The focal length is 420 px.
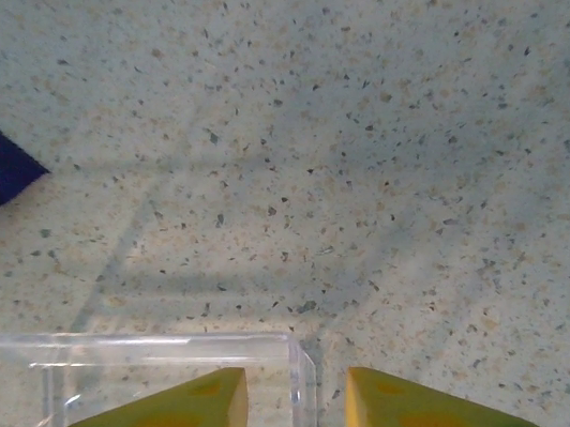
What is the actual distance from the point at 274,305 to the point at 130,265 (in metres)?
0.059

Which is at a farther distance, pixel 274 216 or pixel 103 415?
pixel 274 216

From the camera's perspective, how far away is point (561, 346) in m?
0.146

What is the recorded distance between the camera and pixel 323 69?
16.3 cm

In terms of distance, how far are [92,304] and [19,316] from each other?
3.1 centimetres

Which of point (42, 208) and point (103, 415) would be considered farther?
point (42, 208)

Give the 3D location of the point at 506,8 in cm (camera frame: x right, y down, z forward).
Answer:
(8.3, -7.7, 15.8)

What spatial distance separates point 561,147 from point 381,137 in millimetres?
65

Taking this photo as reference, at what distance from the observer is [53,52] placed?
174 mm

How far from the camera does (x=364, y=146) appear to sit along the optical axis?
15.9cm

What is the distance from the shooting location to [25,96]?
174 millimetres

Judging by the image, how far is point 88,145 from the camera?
170 millimetres

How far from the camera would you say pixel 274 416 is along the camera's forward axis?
154 mm

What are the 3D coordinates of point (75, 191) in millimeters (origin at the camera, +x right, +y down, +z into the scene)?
(-84, -9, 169)

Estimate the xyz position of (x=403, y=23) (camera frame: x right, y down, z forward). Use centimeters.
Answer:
(4.5, -7.2, 16.2)

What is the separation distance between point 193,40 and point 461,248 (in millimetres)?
131

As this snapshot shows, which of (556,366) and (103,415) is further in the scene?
(556,366)

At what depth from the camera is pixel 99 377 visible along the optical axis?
161 millimetres

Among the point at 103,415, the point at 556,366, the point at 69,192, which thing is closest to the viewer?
the point at 103,415

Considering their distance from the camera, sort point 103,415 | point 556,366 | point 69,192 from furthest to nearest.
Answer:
point 69,192, point 556,366, point 103,415

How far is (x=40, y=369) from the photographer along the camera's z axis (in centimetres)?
16.4

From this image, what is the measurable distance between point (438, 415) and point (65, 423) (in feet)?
0.505
